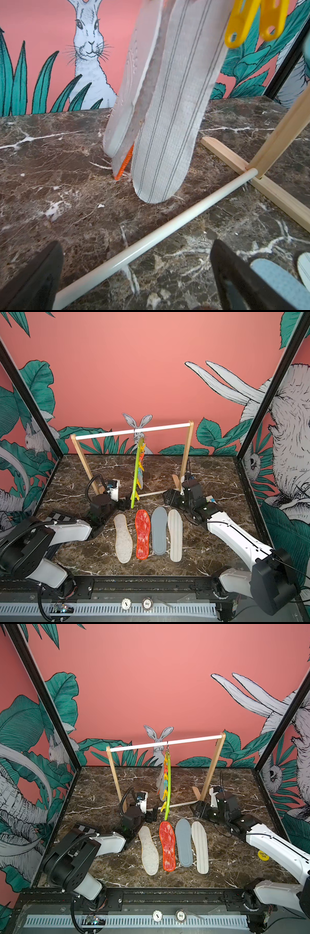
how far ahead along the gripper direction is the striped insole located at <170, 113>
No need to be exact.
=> 10 cm ahead.
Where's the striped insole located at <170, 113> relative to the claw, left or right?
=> Should be right.
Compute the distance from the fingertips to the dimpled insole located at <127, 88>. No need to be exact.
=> That's about 18 cm.
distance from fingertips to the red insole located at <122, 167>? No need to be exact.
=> About 16 cm from the red insole located at <122, 167>.
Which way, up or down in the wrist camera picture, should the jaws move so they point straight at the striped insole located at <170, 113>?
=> Head up to aim at the striped insole located at <170, 113>.
